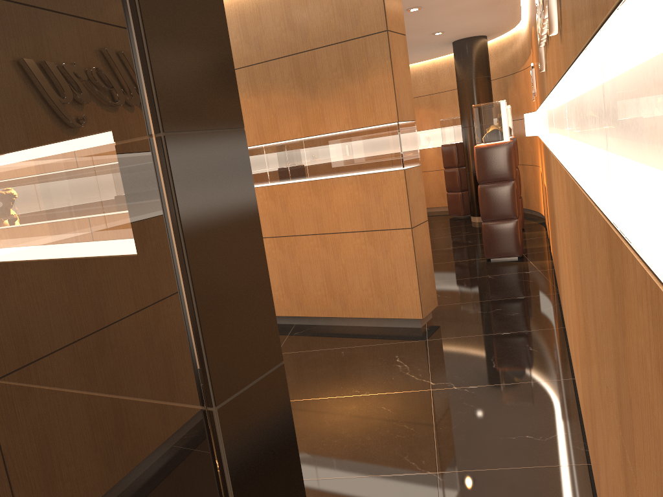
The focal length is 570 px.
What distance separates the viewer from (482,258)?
25.2 ft

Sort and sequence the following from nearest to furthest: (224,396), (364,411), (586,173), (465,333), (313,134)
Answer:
(586,173)
(224,396)
(364,411)
(465,333)
(313,134)

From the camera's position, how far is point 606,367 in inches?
61.5

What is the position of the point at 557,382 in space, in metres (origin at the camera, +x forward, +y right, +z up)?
(3.76, 1.48, -0.88)

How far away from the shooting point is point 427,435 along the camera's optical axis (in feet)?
10.9

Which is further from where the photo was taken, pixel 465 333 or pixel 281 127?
pixel 281 127

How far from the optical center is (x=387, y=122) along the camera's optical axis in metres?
4.91

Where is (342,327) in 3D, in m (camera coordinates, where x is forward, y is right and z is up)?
(5.61, 0.10, -0.77)

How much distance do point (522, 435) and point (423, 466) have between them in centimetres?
61

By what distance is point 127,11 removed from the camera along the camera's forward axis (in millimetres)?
1637

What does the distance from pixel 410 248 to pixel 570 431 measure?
2.24m

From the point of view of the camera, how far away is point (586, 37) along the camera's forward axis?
1.36 m

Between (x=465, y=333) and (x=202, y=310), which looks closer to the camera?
(x=202, y=310)

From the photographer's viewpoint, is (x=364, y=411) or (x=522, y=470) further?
(x=364, y=411)

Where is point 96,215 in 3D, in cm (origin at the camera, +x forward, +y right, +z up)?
(146, -60, 8)

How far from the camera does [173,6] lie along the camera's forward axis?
176 cm

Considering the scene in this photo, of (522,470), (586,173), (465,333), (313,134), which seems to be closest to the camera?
(586,173)

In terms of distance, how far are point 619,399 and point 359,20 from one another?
4203mm

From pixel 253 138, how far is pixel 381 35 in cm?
161

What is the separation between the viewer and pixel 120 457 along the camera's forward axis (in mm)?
1465

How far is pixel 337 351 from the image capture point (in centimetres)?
496

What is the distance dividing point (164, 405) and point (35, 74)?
0.94m

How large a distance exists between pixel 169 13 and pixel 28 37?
1.78 feet
